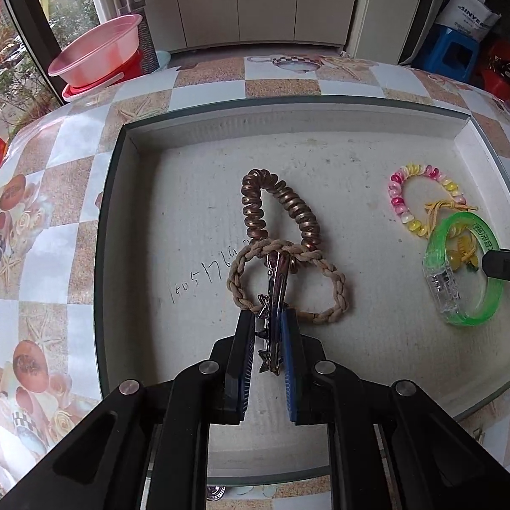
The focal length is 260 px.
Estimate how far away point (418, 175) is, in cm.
17.1
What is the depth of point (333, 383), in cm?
6.8
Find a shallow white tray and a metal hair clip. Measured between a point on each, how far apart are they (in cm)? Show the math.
Shallow white tray: pixel (171, 222), depth ≈ 15.4 cm
Metal hair clip: pixel (279, 261), depth ≈ 13.6 cm
Gap across the image ≈ 7.0 cm
Depth gap = 15.4 - 13.6 = 1.8 cm
Straight-line distance = √(gap across the image² + depth gap²) = √(7.0² + 1.8²) = 7.2 cm
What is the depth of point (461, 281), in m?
0.14
